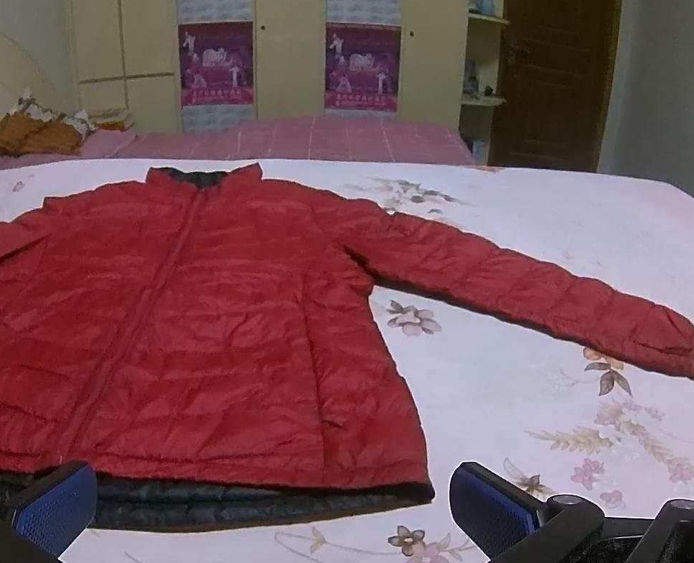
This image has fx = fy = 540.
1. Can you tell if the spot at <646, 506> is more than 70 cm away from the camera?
no
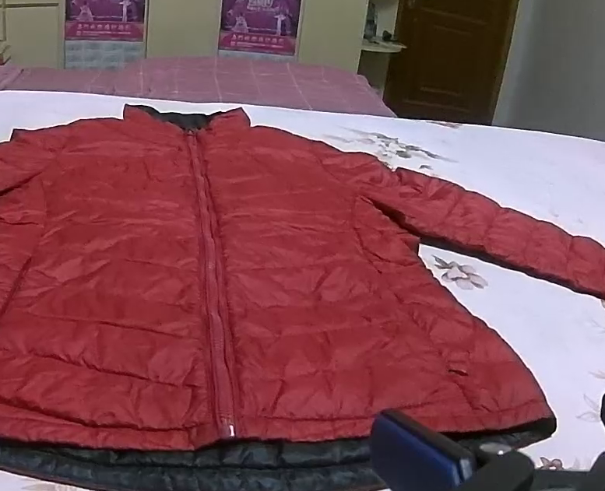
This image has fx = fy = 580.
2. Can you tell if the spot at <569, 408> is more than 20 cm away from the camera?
yes
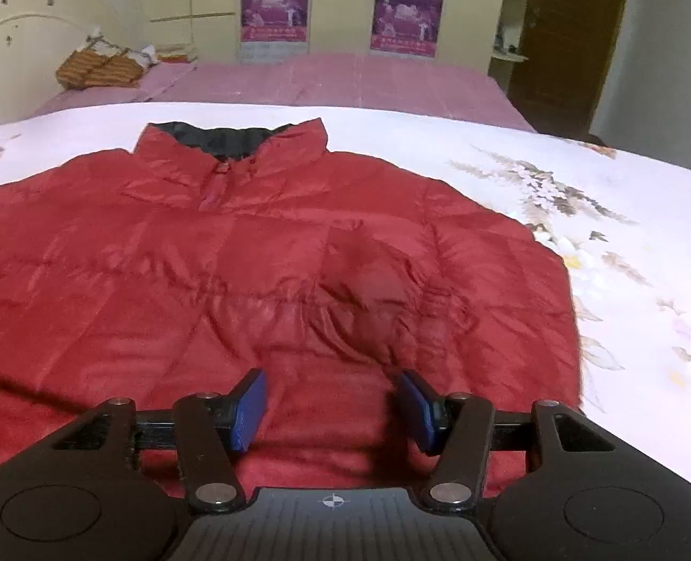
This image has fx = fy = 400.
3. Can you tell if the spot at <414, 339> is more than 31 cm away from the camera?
no
